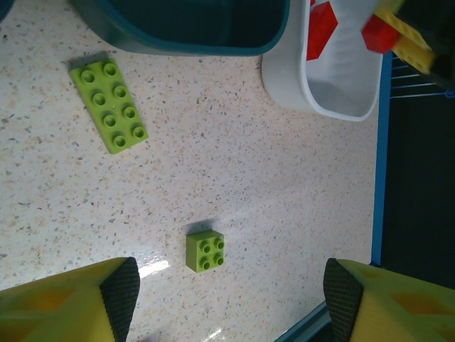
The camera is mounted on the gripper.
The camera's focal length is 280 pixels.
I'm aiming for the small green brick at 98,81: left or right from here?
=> left
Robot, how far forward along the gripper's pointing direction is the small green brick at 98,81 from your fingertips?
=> approx. 13.1 cm
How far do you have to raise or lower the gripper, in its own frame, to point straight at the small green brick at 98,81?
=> up: 4.1 cm
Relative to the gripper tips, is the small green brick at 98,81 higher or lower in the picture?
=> higher
